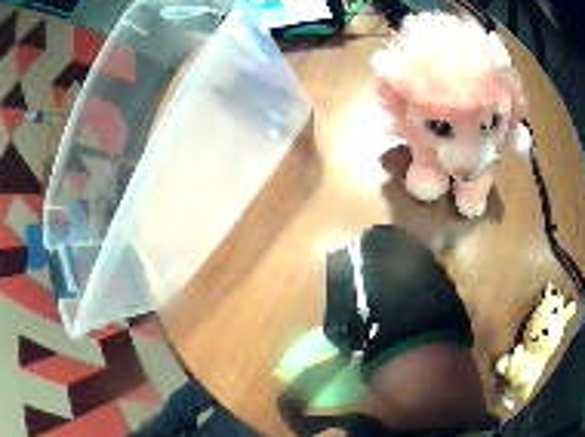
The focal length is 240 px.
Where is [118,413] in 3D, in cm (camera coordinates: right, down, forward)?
(-95.1, 113.8, 83.0)

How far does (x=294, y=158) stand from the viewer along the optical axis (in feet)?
1.101

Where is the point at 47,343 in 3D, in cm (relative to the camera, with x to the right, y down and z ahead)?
(-163.2, 82.0, 90.4)

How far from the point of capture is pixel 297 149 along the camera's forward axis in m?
0.336

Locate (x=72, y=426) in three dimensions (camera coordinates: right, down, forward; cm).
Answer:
(-108.1, 107.7, 56.6)

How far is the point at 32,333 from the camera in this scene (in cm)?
85.5

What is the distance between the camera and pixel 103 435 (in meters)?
0.641

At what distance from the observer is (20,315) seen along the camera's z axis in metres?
0.876

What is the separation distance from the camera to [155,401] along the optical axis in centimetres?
108.2

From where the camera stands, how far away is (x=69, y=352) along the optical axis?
0.977m

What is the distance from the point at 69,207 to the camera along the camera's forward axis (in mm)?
347

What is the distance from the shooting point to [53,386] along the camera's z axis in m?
0.689
